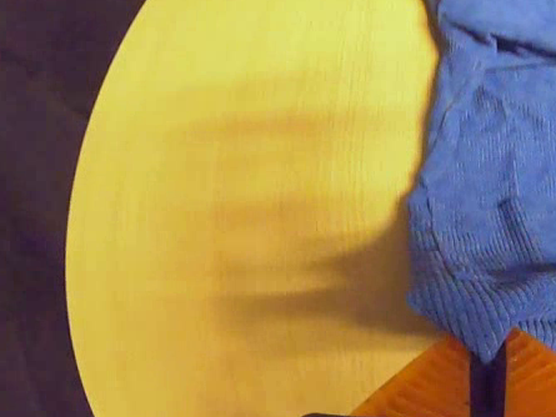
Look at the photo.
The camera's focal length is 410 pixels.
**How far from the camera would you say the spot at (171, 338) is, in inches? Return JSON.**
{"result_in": 13.2}

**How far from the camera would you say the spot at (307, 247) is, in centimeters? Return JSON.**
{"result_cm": 30.4}

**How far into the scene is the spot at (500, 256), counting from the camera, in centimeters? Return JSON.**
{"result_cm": 22.2}

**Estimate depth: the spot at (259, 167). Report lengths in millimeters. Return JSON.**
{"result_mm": 342}

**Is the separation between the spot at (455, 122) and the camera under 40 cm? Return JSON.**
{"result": true}

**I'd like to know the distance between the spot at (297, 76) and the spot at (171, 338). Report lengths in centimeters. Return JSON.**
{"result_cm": 28.6}

